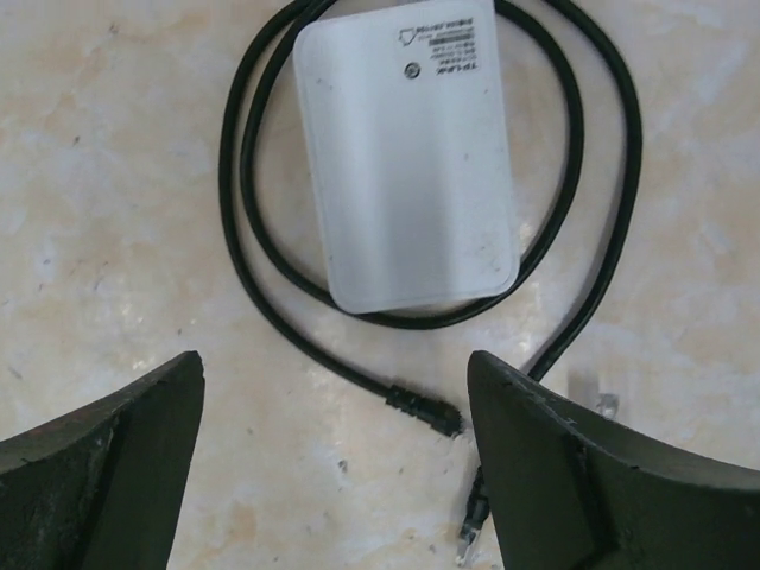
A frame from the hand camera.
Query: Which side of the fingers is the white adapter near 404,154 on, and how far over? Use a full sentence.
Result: To be in line with the white adapter near 404,154, the fingertips should slide 2.4 centimetres right.
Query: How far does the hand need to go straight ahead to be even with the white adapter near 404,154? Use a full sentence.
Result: Moving straight along its axis, the tool tip reaches the level of the white adapter near 404,154 after 7.3 centimetres.
